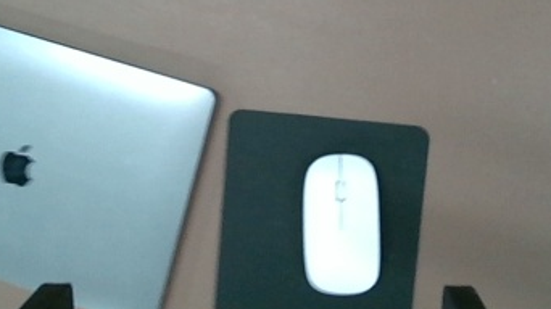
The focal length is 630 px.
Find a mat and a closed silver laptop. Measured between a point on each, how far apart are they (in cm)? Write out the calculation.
Mat: pixel (261, 287), depth ≈ 52.0 cm
Closed silver laptop: pixel (28, 156), depth ≈ 52.9 cm
Difference in the image plane ≈ 22.6 cm
Depth difference = 52.9 - 52.0 = 0.9 cm
Straight-line distance = sqrt(difference in the image plane^2 + depth difference^2) = sqrt(22.6^2 + 0.9^2) = 22.6 cm
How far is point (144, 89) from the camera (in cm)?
51.4
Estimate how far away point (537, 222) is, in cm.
49.4
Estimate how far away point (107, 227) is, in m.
0.52
